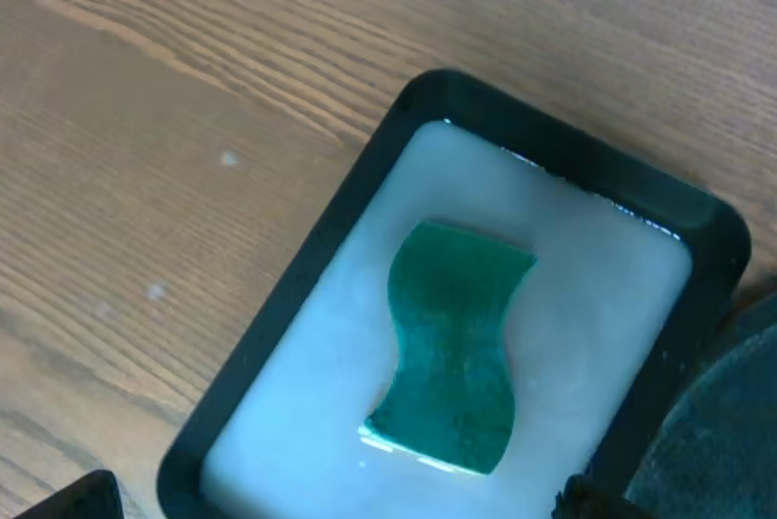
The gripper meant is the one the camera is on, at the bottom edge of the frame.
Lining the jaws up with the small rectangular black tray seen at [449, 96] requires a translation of 59 millimeters right and 43 millimeters up.
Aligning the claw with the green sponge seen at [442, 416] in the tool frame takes 49 millimeters right and 90 millimeters down.
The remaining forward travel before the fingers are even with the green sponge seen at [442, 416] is 142 millimeters.
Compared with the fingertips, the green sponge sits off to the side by 49 millimeters right.
